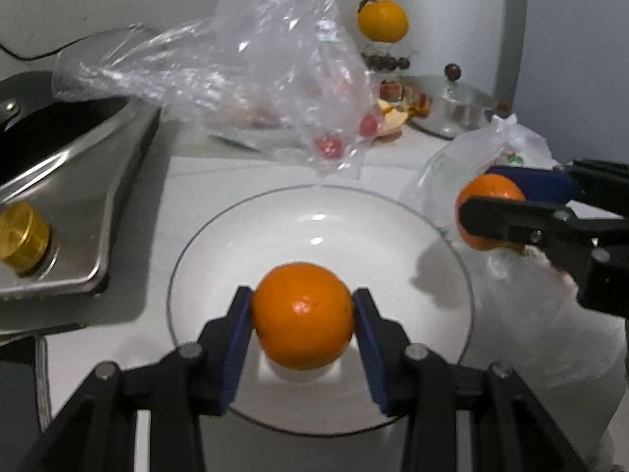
teleop here, will the orange at (x=301, y=305) fit between the pads at 2 inches open?
Yes.

How far does the white plate at (x=370, y=240) lie from the point of view of this shot, in inches?
8.4 inches.

